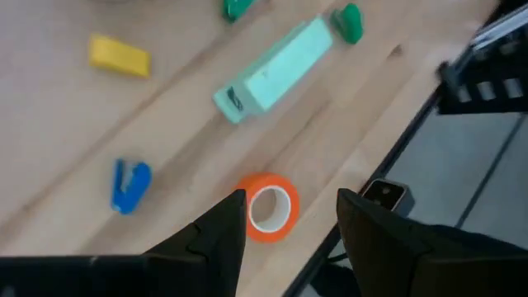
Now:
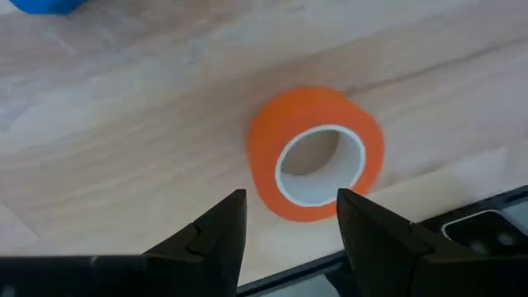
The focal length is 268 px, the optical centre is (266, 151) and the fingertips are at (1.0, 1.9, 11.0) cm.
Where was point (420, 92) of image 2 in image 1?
[296, 150]
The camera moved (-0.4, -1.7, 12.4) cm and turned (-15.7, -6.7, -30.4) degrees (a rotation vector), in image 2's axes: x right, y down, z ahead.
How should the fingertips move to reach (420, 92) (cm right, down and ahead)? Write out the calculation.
In image 1: (296, 150)
Lens distortion: small
Corrected for the turn = (296, 150) rotated by (15.7, 6.7, 30.4) degrees = (344, 102)
Disparity in x = 344 - 420 = -76 px
Pixels from centre = 344 - 266 = 78 px
Depth = (focal length × move right - pixels from centre × move ahead) / disparity = (268 × (-0.4) - 78 × 12.4) / (-76) = (-107.2 - 967.2) / (-76) = -1074.4 / (-76) = 14.1 cm
Right of the camera = (x - centre x) × depth / focal length = (420 - 266) × 14.1 / 268 = 8.1 cm
Down from the camera = (y - centre y) × depth / focal length = (92 - 151) × 14.1 / 268 = -3.1 cm
From the fingertips = (right, down, depth) - fingertips = (8.1, -3.1, 14.1) - (1.0, 1.9, 11.0) = (7.1, -5.0, 3.1) cm
If I closed now, would that point be between the fingertips? no
